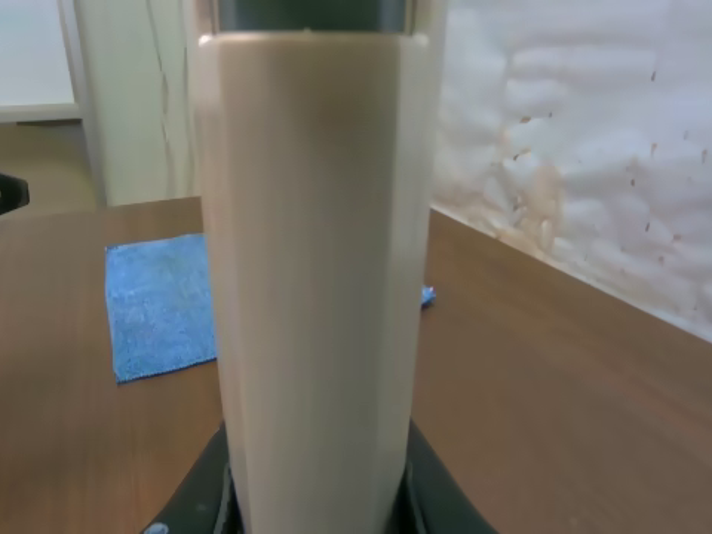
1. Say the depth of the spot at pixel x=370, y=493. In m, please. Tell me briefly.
The distance from the camera to the spot at pixel x=370, y=493 is 0.068 m.
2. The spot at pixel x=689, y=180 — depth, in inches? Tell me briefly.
The distance from the camera to the spot at pixel x=689, y=180 is 18.2 in.
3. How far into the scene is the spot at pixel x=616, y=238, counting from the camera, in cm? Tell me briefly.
In camera coordinates, the spot at pixel x=616, y=238 has a depth of 52.9 cm.
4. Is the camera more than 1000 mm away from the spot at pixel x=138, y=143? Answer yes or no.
yes
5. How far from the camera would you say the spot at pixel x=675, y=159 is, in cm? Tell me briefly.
Along the camera's viewing axis, the spot at pixel x=675, y=159 is 46.9 cm out.
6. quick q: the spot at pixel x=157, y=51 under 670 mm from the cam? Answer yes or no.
no
